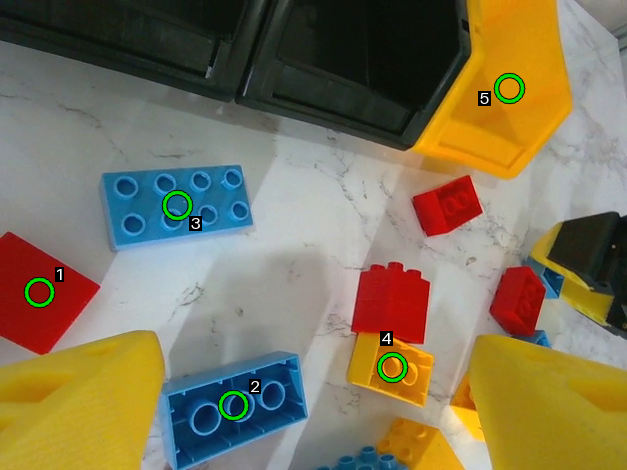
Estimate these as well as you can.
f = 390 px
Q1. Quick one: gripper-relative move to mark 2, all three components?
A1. 1 inch to the left, 3 inches down, 2 inches forward

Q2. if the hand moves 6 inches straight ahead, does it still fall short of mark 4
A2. no

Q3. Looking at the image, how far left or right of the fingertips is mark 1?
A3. 4 inches to the left

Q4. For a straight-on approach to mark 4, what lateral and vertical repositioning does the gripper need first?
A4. 2 inches to the right, 4 inches down

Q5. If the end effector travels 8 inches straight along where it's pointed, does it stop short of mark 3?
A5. no

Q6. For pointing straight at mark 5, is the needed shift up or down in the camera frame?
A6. up

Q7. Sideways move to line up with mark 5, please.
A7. 6 inches to the right

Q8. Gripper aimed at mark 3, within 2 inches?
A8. no

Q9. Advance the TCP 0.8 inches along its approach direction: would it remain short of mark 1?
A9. yes

